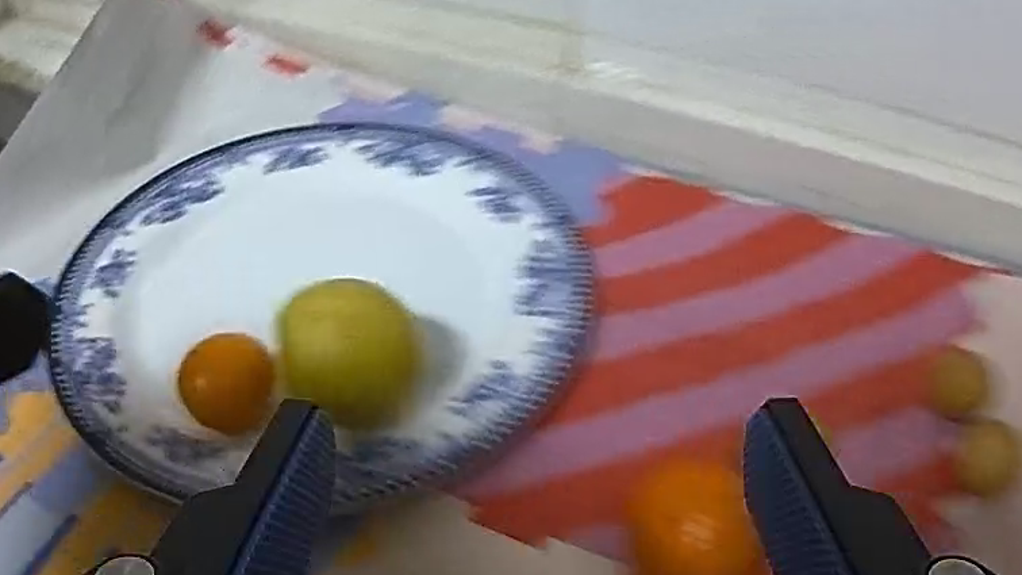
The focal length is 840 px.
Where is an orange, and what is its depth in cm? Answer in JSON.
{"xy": [696, 544], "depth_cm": 21.1}
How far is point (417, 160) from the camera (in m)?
0.391
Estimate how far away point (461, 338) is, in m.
0.305
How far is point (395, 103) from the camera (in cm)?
42.2
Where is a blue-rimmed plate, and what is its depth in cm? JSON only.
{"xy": [426, 214], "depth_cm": 36.5}
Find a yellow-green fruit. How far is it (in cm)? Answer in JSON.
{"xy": [350, 355], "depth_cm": 25.4}
